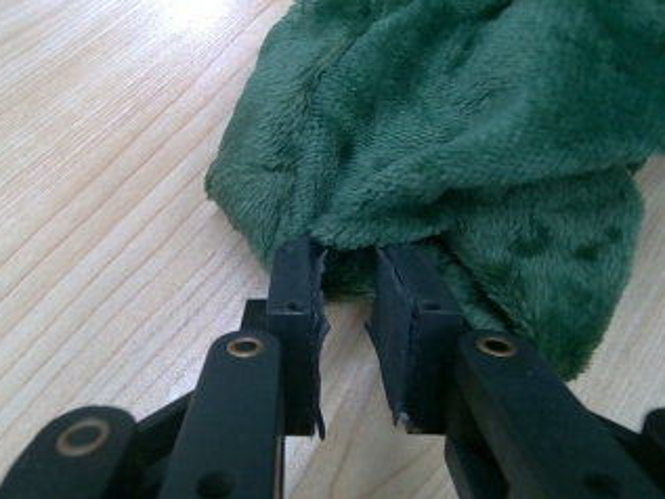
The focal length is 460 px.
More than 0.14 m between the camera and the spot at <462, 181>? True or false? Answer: False.
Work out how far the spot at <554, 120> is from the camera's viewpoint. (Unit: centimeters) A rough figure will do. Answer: Around 9 cm.
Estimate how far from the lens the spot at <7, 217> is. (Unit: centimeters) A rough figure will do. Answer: Around 15 cm.
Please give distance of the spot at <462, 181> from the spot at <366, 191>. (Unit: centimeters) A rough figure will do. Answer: Around 2 cm.
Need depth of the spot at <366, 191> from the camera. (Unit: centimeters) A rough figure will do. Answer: Around 9 cm.
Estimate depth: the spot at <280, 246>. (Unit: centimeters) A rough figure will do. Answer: Around 10 cm.
